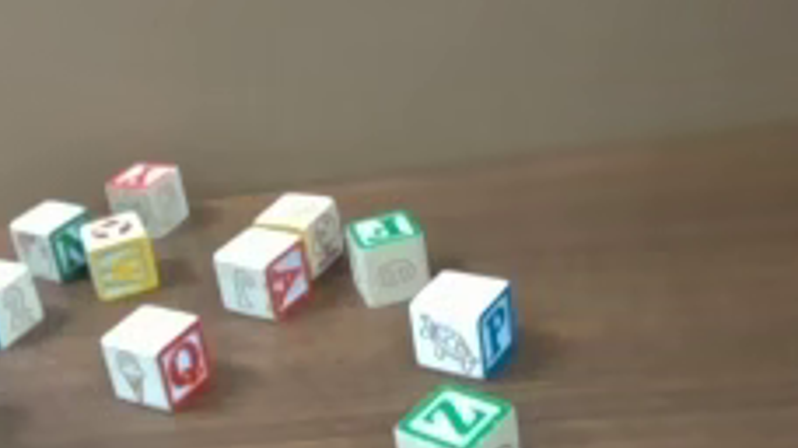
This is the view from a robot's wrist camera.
i wonder if the pale cube at pixel (x=152, y=348) is wider than 5.8 centimetres
(yes/no)
no
Find which of the pale cube at pixel (x=152, y=348) and the plain engraved cube at pixel (x=456, y=432) lies farther from the camera.
the pale cube
